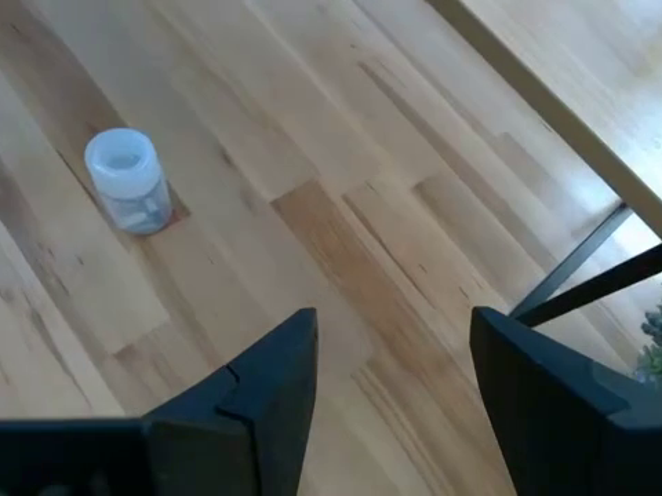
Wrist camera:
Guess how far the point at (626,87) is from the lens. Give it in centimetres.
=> 18.6 centimetres
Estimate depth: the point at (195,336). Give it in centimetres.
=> 25.5 centimetres
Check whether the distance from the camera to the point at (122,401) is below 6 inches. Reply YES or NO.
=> NO
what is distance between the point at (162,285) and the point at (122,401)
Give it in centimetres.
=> 6.4 centimetres
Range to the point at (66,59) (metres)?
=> 0.310 metres
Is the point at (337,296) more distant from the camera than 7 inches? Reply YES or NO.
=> YES
